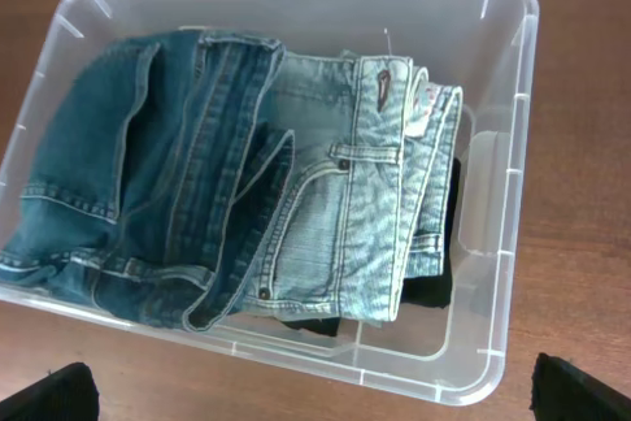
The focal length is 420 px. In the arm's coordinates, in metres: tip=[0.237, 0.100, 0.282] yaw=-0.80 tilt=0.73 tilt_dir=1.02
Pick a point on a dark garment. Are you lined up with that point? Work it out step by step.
Dark garment: at (436, 278)
Spot straight below the gripper: (356, 366)
Error right in the picture ≈ 0.055 m
Error up in the picture ≈ 0.059 m
Picture right, in the arm's axes = (cos(yaw), sin(yaw)) = (cos(-0.80), sin(-0.80)) = (0.697, -0.717)
Picture up, in the arm's axes = (-sin(yaw), cos(yaw)) = (0.717, 0.697)
Move = error right × picture right + error up × picture up = 0.055 × (0.697, -0.717) + 0.059 × (0.717, 0.697) = (0.081, 0.002) m
New position = tip + move = (0.237, 0.100) + (0.081, 0.002) = (0.318, 0.102) m
Distance to move = √(0.081² + 0.002²) = 0.081 m
Lined up (within 0.02 m)? 0.081 ≥ 0.02, so no
